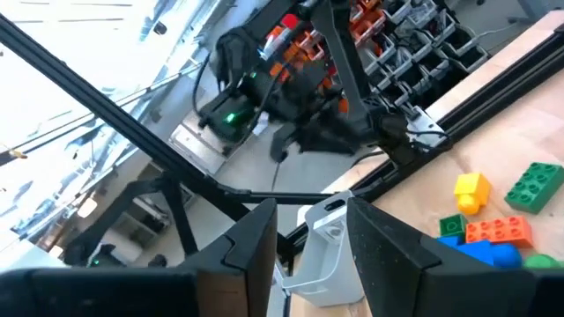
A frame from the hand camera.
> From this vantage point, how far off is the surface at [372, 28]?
I'd estimate 192.7 cm.
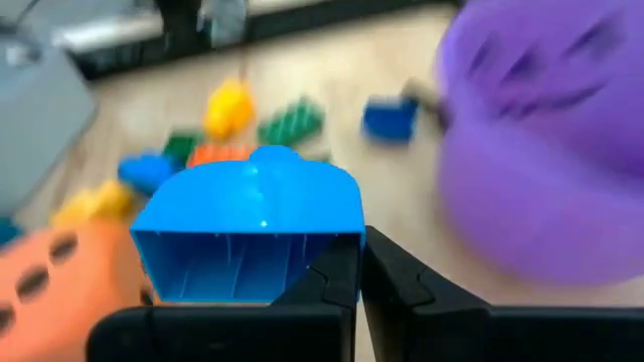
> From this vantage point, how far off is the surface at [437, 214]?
I'd estimate 26.5 cm.
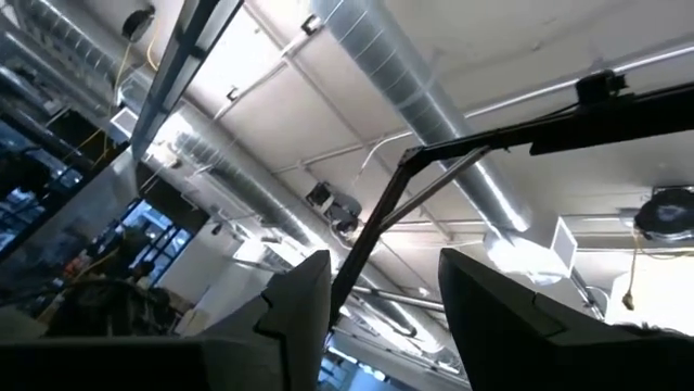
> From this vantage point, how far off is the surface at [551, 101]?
I'd estimate 193.7 cm.
